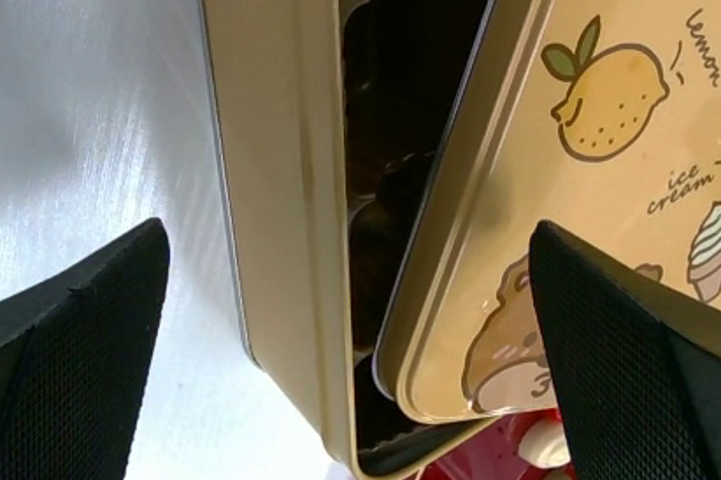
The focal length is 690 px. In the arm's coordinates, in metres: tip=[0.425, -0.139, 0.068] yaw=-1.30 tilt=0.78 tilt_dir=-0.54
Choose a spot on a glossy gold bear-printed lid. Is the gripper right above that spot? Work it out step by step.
Glossy gold bear-printed lid: at (714, 60)
Where the gripper would land: (249, 175)
Gap right in the image ≈ 0.092 m
Gap up in the image ≈ 0.033 m
Image right, in the arm's axes = (cos(yaw), sin(yaw)) = (cos(-1.30), sin(-1.30)) = (0.267, -0.964)
Image up, in the arm's axes = (-sin(yaw), cos(yaw)) = (0.964, 0.267)
Move = gap right × image right + gap up × image up = 0.092 × (0.267, -0.964) + 0.033 × (0.964, 0.267) = (0.056, -0.080) m
New position = tip + move = (0.425, -0.139) + (0.056, -0.080) = (0.481, -0.219) m
Distance to move = √(0.056² + (-0.080)²) = 0.098 m
Lined up (within 0.02 m)? 0.098 ≥ 0.02, so no
